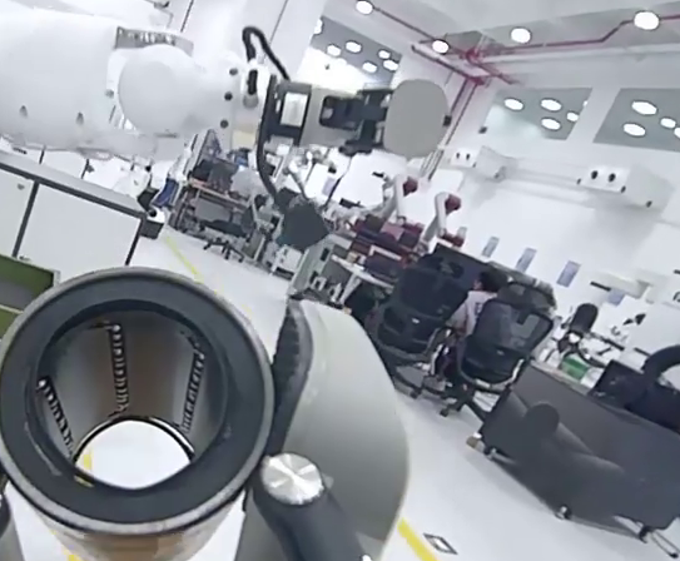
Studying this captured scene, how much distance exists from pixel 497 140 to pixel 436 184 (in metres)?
0.77

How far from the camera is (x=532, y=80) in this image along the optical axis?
696.4 cm

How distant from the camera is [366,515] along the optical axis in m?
0.10

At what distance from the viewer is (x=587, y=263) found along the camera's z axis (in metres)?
6.05

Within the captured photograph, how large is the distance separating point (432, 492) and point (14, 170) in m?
2.25

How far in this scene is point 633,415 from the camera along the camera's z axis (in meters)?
3.41

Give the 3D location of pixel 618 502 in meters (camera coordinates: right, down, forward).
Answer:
(1.422, 1.163, 3.466)

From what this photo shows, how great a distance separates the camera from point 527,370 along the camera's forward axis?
3.80 metres

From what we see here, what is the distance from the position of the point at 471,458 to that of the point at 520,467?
293 mm

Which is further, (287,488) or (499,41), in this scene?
(499,41)

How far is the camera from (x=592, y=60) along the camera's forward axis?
21.975 ft

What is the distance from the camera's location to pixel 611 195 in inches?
241.73

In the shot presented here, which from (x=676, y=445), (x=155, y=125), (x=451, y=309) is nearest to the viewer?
(x=155, y=125)

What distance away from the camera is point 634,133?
20.465 feet

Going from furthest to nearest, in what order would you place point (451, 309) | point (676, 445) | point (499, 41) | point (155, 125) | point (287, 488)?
1. point (499, 41)
2. point (451, 309)
3. point (676, 445)
4. point (155, 125)
5. point (287, 488)

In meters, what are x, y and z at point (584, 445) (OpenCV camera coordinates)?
(1.223, 0.853, 3.421)

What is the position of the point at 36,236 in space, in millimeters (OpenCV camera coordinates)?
(-860, -141, 1601)

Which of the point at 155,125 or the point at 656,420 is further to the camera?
the point at 656,420

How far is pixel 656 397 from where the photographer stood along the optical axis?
3.63m

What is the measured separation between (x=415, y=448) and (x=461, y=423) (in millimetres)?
956

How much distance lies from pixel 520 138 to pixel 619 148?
0.95 metres

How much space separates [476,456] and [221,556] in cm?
227.6

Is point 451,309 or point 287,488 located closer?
point 287,488
